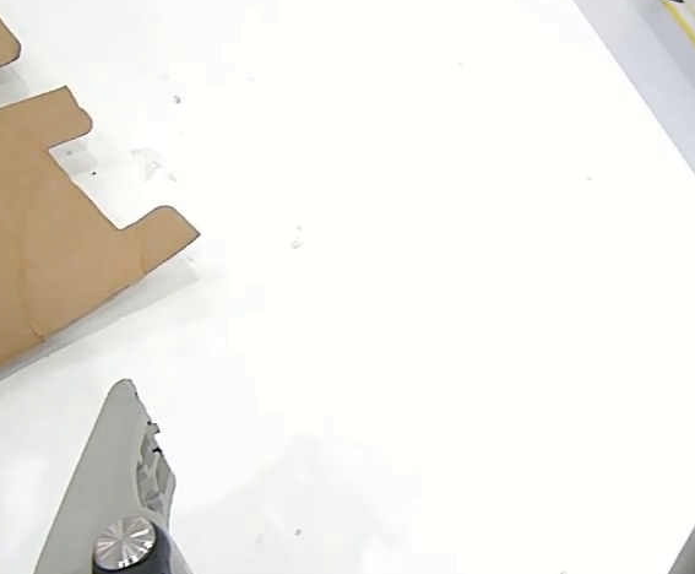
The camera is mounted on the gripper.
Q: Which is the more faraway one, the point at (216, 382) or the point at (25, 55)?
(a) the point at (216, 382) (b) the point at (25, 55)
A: b
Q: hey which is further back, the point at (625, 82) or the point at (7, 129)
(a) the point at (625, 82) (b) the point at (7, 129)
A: a
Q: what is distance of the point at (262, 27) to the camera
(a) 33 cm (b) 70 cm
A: a
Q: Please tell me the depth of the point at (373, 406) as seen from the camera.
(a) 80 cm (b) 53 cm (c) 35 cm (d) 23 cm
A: d
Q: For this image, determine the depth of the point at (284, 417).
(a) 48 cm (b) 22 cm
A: b
